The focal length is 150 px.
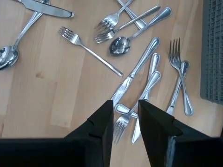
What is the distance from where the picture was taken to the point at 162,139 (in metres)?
0.07

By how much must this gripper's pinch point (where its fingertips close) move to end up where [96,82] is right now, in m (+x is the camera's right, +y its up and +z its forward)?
(-0.044, 0.021, 0.235)

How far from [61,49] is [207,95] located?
1.152 feet

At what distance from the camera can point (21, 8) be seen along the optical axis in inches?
12.38

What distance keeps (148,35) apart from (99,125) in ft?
1.06

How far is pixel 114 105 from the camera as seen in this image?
350mm

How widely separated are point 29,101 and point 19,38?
0.14 meters

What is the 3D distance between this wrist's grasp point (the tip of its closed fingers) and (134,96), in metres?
0.25

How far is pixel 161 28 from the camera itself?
35.2 centimetres

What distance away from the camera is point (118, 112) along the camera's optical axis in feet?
1.16

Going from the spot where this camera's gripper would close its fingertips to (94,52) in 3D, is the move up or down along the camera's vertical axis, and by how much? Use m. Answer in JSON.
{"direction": "up", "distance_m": 0.087}

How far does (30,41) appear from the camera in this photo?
322 mm

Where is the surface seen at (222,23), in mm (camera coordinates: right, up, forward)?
(226, 122, 303)

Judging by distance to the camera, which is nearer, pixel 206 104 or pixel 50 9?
pixel 50 9

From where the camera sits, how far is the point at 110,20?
0.33 m

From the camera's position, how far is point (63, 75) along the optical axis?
335mm

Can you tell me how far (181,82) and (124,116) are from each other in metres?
0.16

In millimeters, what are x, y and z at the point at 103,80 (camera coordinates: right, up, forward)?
(-20, 7, 345)

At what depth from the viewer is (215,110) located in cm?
38.3

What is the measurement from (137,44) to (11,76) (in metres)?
0.29

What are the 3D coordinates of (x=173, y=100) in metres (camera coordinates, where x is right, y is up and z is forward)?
(0.150, -0.040, 0.363)

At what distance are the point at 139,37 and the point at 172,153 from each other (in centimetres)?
32.0

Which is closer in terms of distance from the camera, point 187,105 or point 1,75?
point 1,75

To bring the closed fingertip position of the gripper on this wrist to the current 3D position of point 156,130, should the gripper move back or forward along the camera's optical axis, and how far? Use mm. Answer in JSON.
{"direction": "back", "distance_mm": 36}
